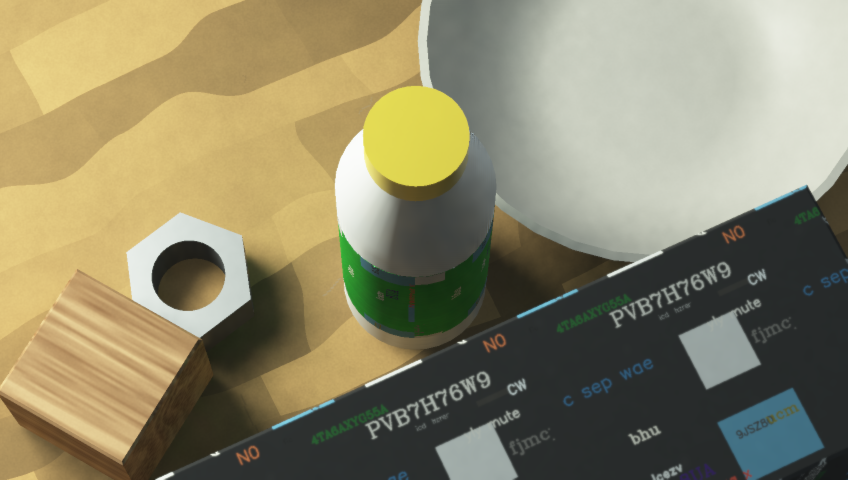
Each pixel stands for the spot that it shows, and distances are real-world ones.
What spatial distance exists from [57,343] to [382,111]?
14.6 cm

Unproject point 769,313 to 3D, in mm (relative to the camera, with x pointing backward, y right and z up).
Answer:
(-479, 72, -15)

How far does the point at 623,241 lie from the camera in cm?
76.2

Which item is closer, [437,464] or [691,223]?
[437,464]

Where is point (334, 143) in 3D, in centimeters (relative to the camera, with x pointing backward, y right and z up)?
(-79.7, -3.1, 3.3)

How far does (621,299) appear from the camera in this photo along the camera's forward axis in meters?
0.48

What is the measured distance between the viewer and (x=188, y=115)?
31.50 inches

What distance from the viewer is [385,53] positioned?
80.8cm

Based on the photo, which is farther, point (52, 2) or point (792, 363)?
point (52, 2)

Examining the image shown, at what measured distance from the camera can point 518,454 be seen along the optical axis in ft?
1.54

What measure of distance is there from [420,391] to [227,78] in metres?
0.35

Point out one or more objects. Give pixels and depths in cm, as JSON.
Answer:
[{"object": "bottle", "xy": [415, 219], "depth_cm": 66.5}, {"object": "block", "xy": [107, 380], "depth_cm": 72.3}]

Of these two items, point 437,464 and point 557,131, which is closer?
point 437,464

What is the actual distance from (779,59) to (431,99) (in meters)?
0.19

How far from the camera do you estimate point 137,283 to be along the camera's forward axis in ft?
2.49

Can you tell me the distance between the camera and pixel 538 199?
0.77 metres

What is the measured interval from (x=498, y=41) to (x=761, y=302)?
33.3cm

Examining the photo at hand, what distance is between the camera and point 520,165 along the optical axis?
2.565ft
